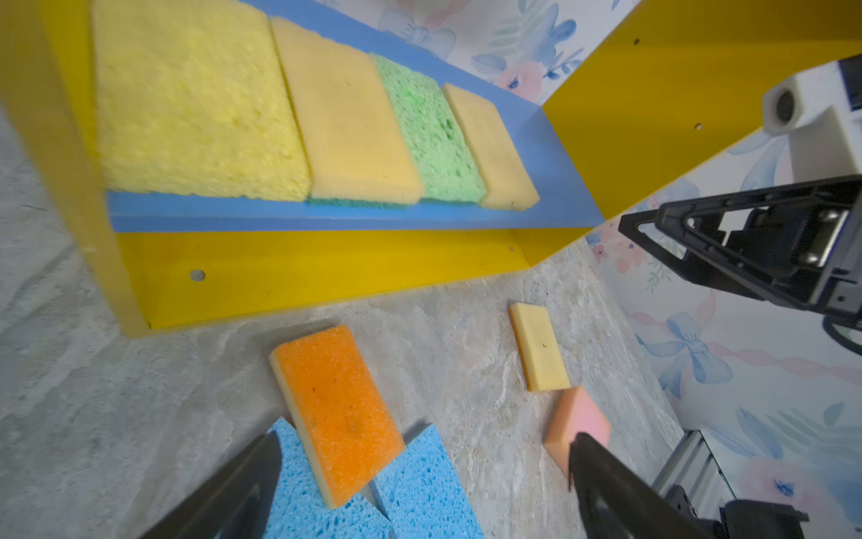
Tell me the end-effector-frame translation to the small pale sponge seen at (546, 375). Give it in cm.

right by 17.1 centimeters / down by 20.9 centimeters / forward by 24.8 centimeters

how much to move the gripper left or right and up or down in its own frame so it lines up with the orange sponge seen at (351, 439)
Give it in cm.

left by 5.4 centimeters / down by 12.1 centimeters

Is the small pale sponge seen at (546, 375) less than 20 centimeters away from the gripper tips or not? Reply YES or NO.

NO

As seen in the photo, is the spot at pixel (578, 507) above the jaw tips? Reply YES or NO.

NO

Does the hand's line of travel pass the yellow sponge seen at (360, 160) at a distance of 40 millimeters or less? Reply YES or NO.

NO

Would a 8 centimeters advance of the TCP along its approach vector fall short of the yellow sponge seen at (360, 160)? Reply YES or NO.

YES

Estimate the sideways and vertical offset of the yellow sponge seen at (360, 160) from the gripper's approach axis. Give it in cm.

left by 3.4 centimeters / up by 6.7 centimeters

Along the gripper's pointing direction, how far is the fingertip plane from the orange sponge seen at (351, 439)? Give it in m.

0.095 meters

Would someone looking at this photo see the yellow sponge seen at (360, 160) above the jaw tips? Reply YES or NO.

YES

